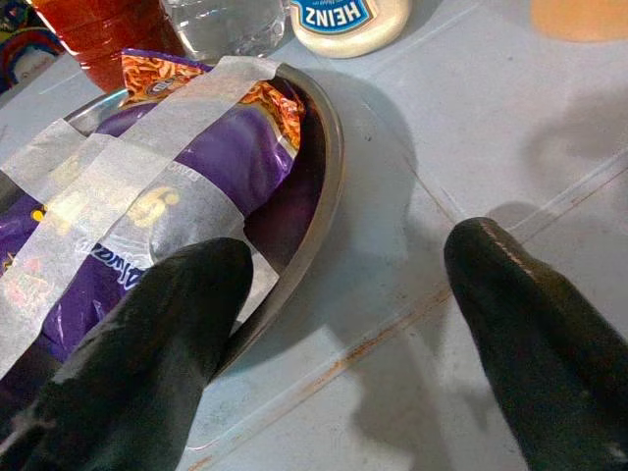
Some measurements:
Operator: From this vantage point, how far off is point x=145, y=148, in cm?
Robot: 13.0 cm.
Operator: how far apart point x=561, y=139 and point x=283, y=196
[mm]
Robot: It's about 99 mm.
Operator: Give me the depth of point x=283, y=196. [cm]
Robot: 15.0 cm or so.
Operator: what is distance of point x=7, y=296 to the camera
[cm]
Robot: Around 11.7 cm.
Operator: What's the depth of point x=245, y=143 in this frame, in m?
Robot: Somewhere near 0.131 m.
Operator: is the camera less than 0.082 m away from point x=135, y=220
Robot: nope
